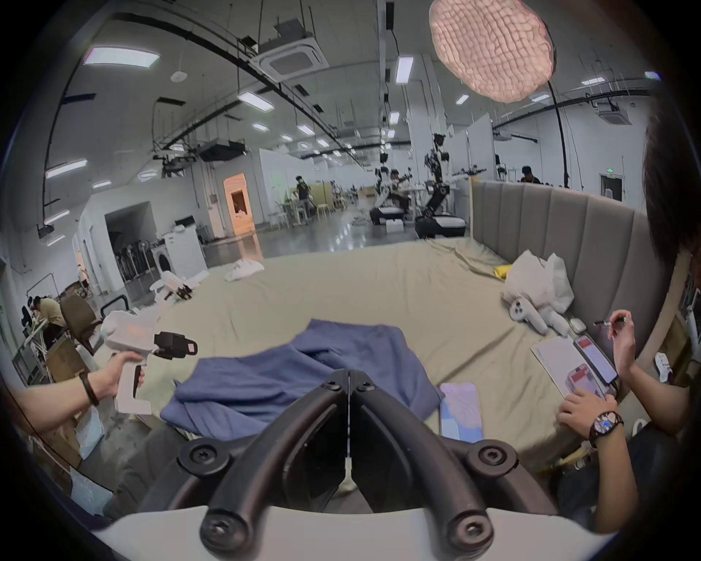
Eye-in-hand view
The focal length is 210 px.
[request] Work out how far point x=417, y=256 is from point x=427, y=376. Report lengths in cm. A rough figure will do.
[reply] around 59 cm
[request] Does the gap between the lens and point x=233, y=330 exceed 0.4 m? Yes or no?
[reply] yes
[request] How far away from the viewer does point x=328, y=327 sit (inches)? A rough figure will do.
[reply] around 20 in
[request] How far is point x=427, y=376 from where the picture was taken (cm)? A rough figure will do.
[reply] around 34 cm
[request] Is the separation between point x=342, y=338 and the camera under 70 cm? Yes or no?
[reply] yes
